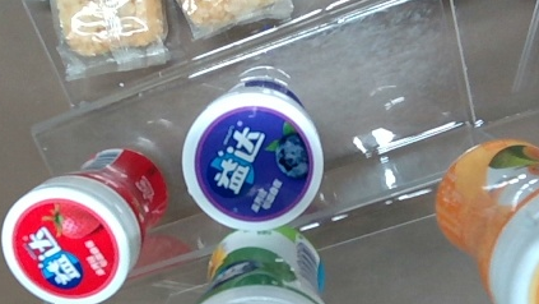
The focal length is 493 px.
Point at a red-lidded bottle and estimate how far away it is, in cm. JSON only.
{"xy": [66, 244], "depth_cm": 20.3}
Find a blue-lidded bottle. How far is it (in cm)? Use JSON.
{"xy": [254, 168], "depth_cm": 18.9}
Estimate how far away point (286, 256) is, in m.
0.188
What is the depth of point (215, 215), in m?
0.196
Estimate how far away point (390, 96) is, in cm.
34.0
